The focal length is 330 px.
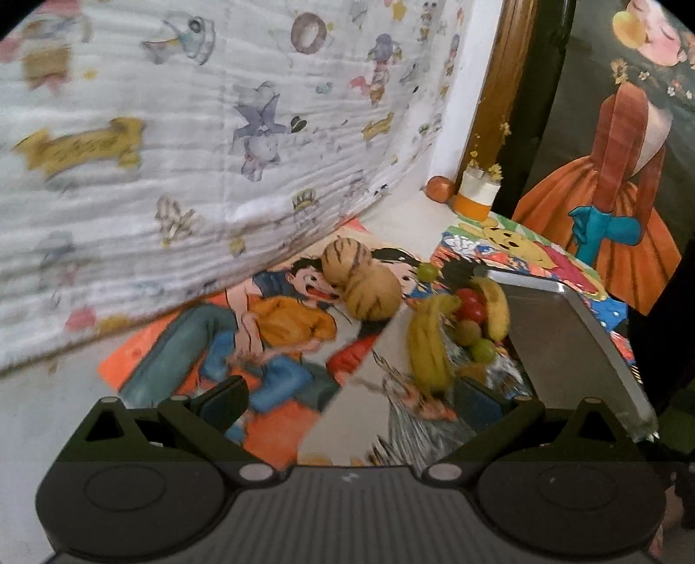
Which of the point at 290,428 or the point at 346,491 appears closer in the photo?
the point at 346,491

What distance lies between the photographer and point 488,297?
0.334m

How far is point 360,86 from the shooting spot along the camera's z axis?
0.863 feet

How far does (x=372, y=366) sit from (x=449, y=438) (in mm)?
85

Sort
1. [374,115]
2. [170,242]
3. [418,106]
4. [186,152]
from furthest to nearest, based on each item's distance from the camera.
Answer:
[418,106] → [374,115] → [170,242] → [186,152]

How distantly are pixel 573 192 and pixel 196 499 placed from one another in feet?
3.380

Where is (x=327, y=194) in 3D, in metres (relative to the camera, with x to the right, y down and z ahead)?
(-0.023, -0.110, 0.317)

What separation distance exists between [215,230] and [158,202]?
0.054 m

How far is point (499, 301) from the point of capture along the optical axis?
32.7 cm

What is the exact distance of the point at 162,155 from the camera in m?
0.146

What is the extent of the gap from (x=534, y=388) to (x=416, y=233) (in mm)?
322

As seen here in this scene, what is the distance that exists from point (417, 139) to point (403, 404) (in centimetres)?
40.7

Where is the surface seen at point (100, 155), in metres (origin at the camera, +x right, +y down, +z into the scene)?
(-0.125, -0.073, 0.113)

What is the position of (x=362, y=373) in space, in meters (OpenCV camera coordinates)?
(0.009, 0.057, 0.249)

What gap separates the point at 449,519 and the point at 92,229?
0.639 feet

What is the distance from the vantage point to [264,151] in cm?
21.3

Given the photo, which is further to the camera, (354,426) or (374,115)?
(374,115)

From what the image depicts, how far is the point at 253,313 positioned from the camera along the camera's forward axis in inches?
10.79

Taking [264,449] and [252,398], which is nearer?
[264,449]

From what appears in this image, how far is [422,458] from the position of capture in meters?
0.195

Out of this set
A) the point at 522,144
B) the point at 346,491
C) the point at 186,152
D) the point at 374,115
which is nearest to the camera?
the point at 346,491

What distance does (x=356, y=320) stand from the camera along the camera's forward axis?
304 millimetres

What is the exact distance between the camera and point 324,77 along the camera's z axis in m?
0.216
